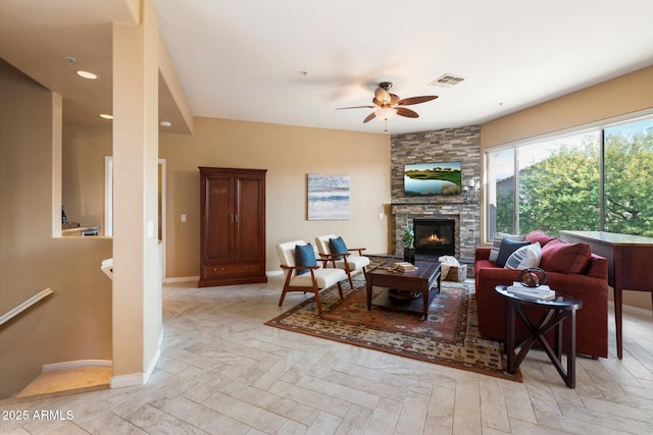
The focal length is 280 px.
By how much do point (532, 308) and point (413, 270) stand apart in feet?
4.22

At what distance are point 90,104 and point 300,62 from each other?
272cm

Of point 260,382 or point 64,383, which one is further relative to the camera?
point 64,383

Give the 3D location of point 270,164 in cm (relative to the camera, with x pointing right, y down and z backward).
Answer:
(-108, -103, -552)

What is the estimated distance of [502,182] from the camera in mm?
5453

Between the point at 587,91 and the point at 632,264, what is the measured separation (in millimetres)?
2871

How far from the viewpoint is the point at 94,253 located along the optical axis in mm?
2762

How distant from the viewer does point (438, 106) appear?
15.2 ft

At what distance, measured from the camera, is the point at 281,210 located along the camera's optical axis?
5.60 metres

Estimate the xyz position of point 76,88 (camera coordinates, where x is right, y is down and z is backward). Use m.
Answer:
(-2.67, -1.38, -3.03)

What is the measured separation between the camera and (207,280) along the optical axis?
462 centimetres

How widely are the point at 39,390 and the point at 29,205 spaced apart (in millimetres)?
1744

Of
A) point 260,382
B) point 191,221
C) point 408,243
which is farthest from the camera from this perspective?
point 191,221

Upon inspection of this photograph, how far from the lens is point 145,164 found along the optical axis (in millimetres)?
2066

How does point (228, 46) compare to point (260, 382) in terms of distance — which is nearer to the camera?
point (260, 382)

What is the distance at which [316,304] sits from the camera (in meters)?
3.67

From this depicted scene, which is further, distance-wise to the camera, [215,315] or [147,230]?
[215,315]

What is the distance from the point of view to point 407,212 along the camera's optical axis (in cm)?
612

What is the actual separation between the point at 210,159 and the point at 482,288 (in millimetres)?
4673

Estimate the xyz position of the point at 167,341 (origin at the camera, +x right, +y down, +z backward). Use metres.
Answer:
(-1.53, 1.20, -2.73)

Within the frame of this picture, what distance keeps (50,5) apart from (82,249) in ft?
6.63

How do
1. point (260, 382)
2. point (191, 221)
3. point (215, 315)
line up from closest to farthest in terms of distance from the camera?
point (260, 382), point (215, 315), point (191, 221)

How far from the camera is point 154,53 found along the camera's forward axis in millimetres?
2275
